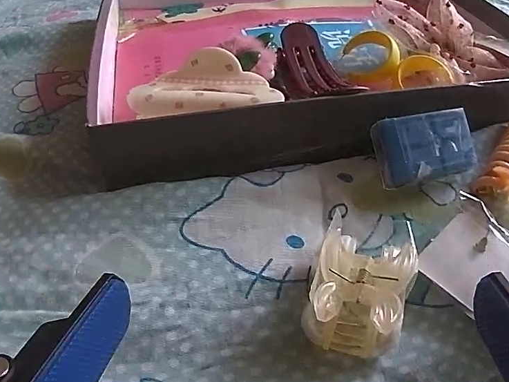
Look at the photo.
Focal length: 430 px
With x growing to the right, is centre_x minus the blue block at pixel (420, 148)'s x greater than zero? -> No.
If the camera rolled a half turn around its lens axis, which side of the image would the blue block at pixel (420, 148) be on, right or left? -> Left.
